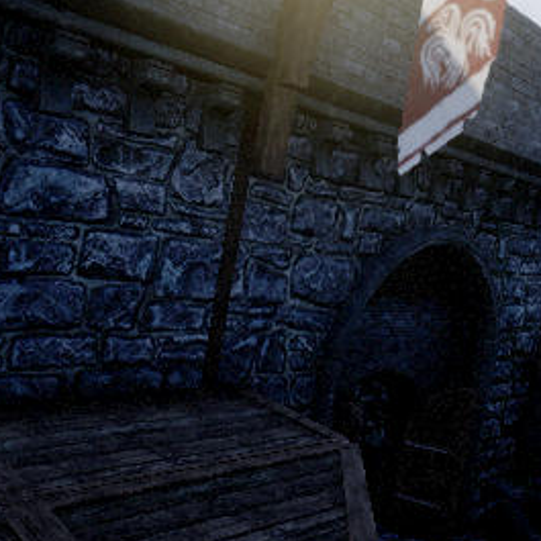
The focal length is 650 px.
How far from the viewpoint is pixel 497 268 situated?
13655 mm

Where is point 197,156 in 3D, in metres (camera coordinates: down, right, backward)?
(-1.47, -0.89, -8.46)

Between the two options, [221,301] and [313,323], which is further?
[313,323]

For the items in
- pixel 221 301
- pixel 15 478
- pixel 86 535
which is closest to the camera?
pixel 86 535

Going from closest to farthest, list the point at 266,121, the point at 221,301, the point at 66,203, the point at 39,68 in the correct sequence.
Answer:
1. the point at 39,68
2. the point at 66,203
3. the point at 266,121
4. the point at 221,301

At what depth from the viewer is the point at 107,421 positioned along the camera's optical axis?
740cm

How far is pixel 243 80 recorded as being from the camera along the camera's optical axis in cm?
816

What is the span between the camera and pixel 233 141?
877 cm

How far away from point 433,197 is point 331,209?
8.03 ft

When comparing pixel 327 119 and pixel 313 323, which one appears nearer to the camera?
pixel 327 119

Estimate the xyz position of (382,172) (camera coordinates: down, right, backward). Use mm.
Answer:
(-1666, 1926, -10778)

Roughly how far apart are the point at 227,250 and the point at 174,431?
2.70 meters

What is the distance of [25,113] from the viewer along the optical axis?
280 inches

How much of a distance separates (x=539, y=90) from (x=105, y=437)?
10554 mm

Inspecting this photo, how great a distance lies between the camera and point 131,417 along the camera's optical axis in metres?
7.62

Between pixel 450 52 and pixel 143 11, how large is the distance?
330cm

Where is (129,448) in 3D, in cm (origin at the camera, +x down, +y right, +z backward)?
(175, -136, -677)

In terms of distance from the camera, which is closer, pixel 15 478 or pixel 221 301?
pixel 15 478

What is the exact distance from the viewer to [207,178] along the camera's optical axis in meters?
8.62

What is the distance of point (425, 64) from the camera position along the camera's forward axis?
707 centimetres

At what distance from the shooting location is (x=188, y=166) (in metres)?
8.41

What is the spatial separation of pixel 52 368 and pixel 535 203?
35.8 ft

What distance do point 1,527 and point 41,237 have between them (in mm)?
3332
